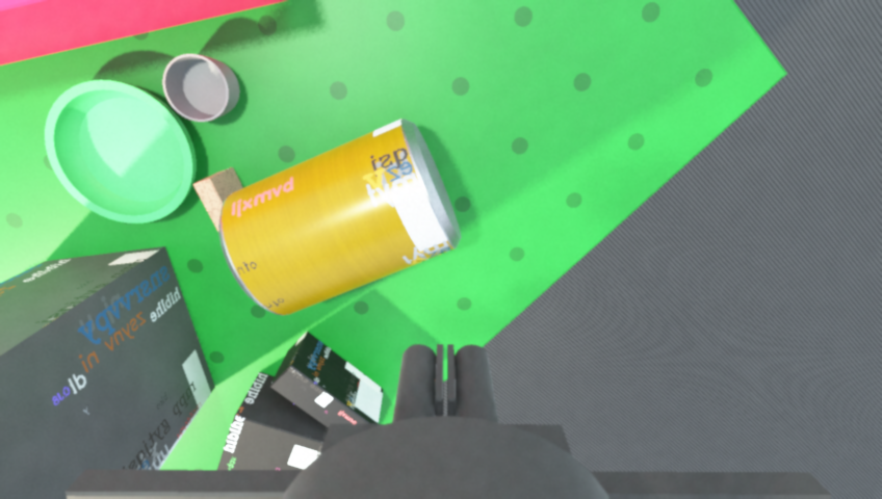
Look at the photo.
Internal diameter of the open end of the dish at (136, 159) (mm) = 71
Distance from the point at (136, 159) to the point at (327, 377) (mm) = 175
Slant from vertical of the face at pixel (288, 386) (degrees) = 90
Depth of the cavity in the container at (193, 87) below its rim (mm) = 16
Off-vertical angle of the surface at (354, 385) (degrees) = 0
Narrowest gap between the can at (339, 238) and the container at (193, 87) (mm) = 40
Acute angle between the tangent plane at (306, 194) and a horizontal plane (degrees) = 41
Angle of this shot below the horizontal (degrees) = 69
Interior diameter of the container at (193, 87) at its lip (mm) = 32
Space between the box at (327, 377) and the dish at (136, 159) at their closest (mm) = 112
